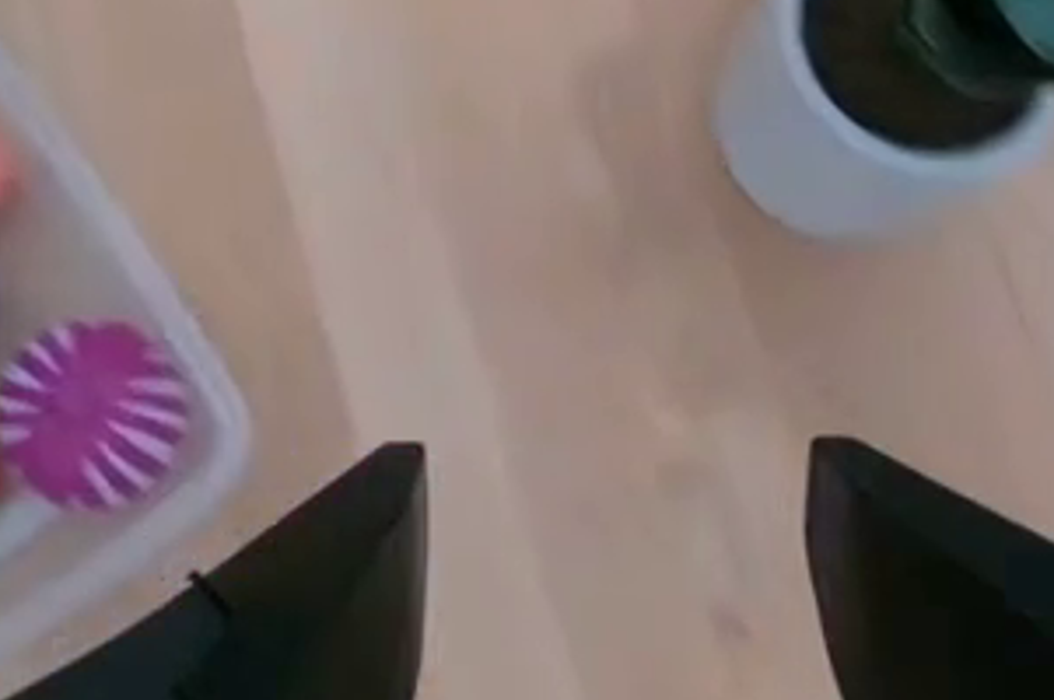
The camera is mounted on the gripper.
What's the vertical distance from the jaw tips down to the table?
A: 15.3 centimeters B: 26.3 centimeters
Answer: B
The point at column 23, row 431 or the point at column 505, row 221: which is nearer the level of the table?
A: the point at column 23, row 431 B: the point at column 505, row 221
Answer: B
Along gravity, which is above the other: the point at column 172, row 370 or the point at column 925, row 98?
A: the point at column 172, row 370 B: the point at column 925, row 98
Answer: B
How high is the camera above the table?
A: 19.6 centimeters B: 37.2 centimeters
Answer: B
